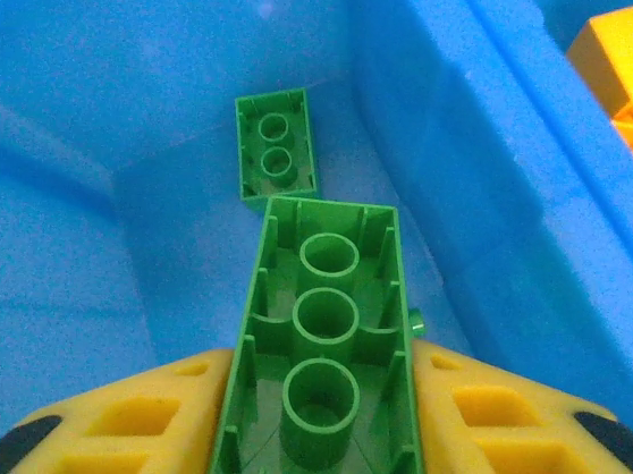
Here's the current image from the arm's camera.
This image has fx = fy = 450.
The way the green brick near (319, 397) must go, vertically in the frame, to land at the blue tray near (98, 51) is up.
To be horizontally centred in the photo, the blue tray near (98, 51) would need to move right.
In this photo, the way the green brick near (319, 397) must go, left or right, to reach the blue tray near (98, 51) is left.
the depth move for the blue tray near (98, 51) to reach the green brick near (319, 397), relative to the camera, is closer
